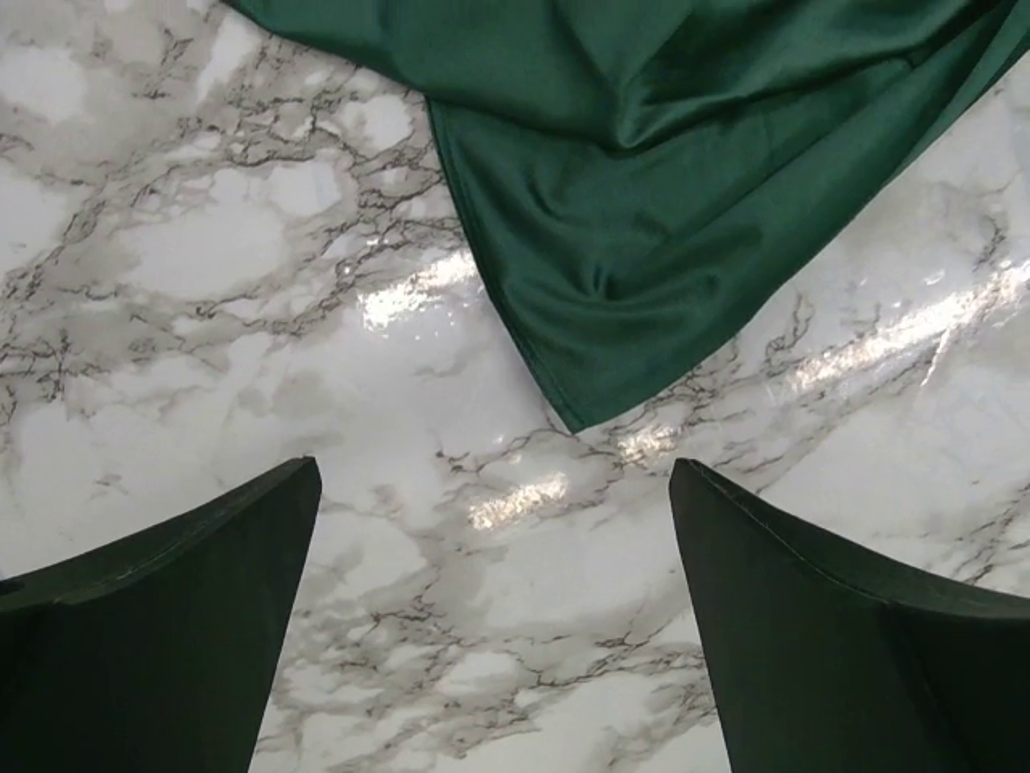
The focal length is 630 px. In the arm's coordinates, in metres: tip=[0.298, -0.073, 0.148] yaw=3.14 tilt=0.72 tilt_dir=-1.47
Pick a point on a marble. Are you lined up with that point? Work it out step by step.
Marble: at (242, 290)
Where the gripper would land if lowered vertically: (534, 389)
Gap right in the picture ≈ -0.132 m
Gap up in the picture ≈ 0.045 m
Picture right, in the arm's axes = (cos(yaw), sin(yaw)) = (cos(3.14), sin(3.14)) = (-1.000, 0.002)
Picture up, in the arm's axes = (-sin(yaw), cos(yaw)) = (-0.002, -1.000)
Move = gap right × picture right + gap up × picture up = -0.132 × (-1.000, 0.002) + 0.045 × (-0.002, -1.000) = (0.132, -0.045) m
Goal = tip + move = (0.298, -0.073) + (0.132, -0.045) = (0.430, -0.118) m
Distance to move = √(0.132² + (-0.045)²) = 0.139 m
Lined up (within 0.02 m)? 0.139 ≥ 0.02, so no
